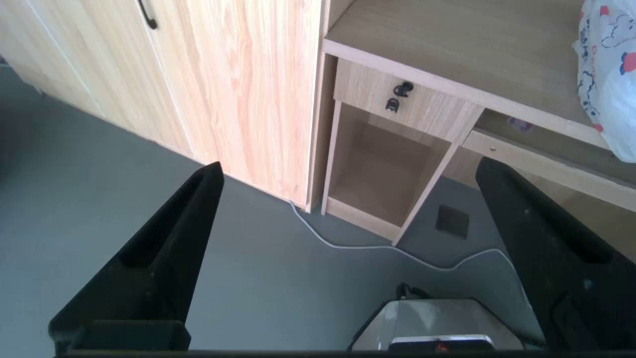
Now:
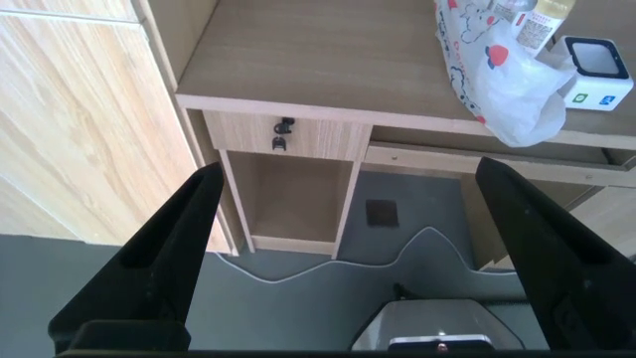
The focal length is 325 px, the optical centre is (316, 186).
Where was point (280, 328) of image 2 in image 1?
[328, 286]
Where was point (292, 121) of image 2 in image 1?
[411, 87]
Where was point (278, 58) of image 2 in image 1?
[415, 32]
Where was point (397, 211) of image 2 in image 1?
[468, 224]
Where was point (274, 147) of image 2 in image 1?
[387, 108]
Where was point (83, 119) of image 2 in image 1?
[244, 45]
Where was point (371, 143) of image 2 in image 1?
[475, 128]
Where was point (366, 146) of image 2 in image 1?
[469, 130]
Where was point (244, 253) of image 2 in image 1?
[316, 212]
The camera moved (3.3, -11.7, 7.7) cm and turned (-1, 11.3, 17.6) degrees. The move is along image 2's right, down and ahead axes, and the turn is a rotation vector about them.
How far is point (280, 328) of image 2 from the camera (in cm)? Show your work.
Match in image 1: (328, 286)
Lens distortion: small
Without the rotation = (328, 286) rotated by (1, -11.3, -17.6) degrees = (294, 282)
Disparity in y = 282 − 328 = -46 px
Pixels from centre = 282 − 186 = 96 px
Depth = (focal length × move down − pixels from centre × move ahead) ÷ disparity = (325 × (-11.7) − 96 × 7.7) ÷ (-46) = (-3802.5 − 739.2) ÷ (-46) = -4541.7 ÷ (-46) = 98.7 cm
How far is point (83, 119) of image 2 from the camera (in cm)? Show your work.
Match in image 1: (244, 45)
Lens distortion: small
Without the rotation = (244, 45) rotated by (1, -11.3, -17.6) degrees = (128, 68)
Disparity in y = 68 − 119 = -51 px
Pixels from centre = 68 − 186 = -118 px
Depth = (focal length × move down − pixels from centre × move ahead) ÷ disparity = (325 × (-11.7) − (-118) × 7.7) ÷ (-51) = (-3802.5 − (-908.6)) ÷ (-51) = -2893.9 ÷ (-51) = 56.7 cm
